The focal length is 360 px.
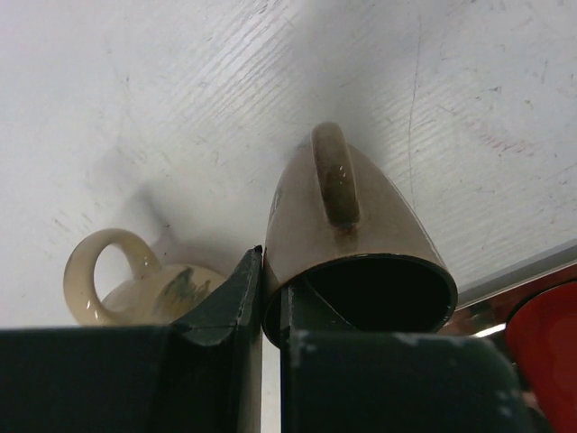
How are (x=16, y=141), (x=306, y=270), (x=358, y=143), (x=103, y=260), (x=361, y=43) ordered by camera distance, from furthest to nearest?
(x=103, y=260) → (x=16, y=141) → (x=358, y=143) → (x=361, y=43) → (x=306, y=270)

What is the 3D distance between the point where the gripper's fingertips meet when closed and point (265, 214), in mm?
67

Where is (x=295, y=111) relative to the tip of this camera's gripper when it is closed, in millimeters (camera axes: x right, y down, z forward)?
(9, -72, 28)

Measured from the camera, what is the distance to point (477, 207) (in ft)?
0.638

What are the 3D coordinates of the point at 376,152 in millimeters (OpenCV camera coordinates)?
(47, -36, 184)

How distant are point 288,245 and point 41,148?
17.6cm

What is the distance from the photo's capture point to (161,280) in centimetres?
19.6

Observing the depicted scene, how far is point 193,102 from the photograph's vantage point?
7.12 inches

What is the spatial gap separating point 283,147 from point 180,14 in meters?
0.077

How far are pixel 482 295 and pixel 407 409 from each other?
22.4 cm

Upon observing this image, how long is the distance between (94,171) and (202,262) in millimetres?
86

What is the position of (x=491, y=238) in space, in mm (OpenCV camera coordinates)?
(119, 10, 204)

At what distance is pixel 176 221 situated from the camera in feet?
0.731

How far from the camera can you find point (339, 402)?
3.0 cm

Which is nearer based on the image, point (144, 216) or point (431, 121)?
point (431, 121)

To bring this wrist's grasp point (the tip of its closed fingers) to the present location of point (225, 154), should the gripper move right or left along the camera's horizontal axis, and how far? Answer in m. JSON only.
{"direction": "left", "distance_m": 0.028}

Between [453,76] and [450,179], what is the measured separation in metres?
0.053

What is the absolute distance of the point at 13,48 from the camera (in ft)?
0.578

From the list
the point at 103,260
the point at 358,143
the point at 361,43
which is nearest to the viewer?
the point at 361,43

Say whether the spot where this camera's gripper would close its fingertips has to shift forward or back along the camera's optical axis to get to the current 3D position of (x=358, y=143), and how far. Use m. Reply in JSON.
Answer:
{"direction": "forward", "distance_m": 0.033}

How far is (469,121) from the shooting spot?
6.71 inches

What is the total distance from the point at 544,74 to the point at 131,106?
0.199 meters

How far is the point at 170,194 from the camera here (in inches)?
8.38

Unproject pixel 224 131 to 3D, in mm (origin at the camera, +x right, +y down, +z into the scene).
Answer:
(-33, -47, 187)

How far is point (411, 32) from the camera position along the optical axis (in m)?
0.153

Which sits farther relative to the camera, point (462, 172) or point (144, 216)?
point (144, 216)

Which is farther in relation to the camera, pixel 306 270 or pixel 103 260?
pixel 103 260
